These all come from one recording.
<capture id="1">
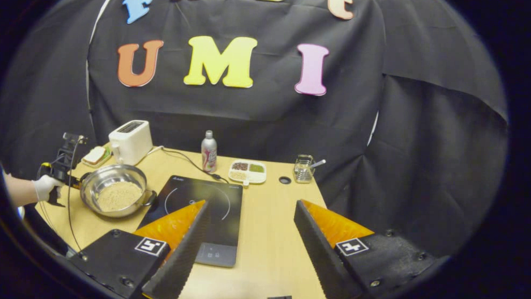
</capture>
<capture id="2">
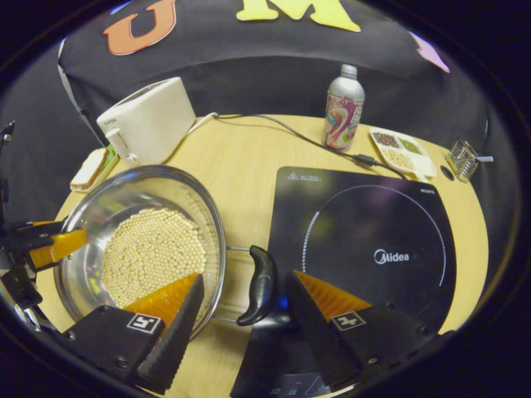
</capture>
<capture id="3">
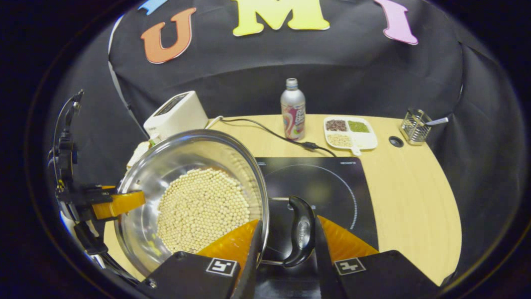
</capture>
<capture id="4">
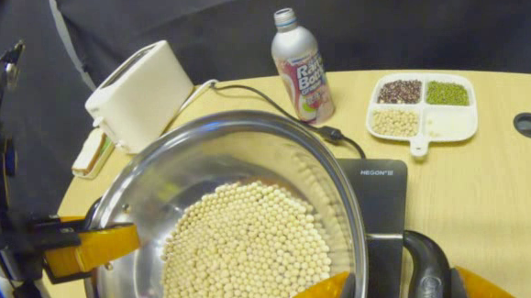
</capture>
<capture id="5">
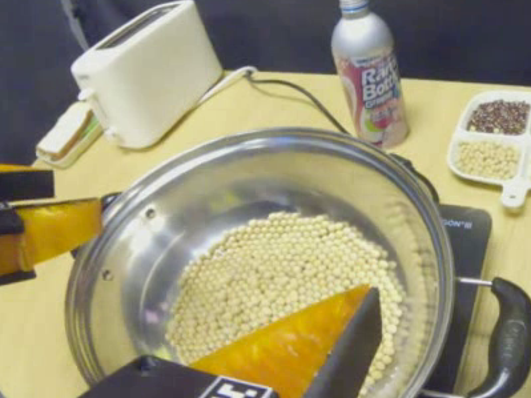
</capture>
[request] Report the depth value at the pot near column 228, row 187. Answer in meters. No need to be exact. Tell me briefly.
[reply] Looks like 0.35 m.
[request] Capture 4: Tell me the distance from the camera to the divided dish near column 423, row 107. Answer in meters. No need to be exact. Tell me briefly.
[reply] That's 0.37 m.
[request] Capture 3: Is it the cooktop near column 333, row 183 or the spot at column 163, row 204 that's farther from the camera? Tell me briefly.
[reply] the cooktop near column 333, row 183
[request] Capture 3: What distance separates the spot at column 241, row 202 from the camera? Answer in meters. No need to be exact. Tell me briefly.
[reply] It's roughly 0.21 m from the lens.
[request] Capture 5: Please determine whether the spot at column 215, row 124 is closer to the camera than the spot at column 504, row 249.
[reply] nope
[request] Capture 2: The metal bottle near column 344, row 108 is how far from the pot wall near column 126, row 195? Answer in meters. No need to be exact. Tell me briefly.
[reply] About 0.38 m apart.
